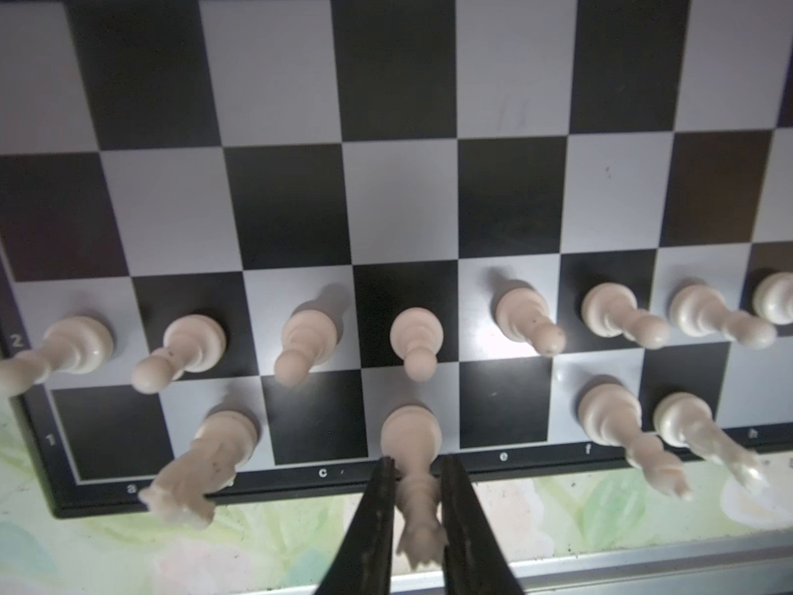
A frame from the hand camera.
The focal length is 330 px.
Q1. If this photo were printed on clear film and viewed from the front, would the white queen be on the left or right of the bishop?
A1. left

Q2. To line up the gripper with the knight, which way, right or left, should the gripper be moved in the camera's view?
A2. left

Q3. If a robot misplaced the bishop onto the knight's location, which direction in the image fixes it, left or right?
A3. right

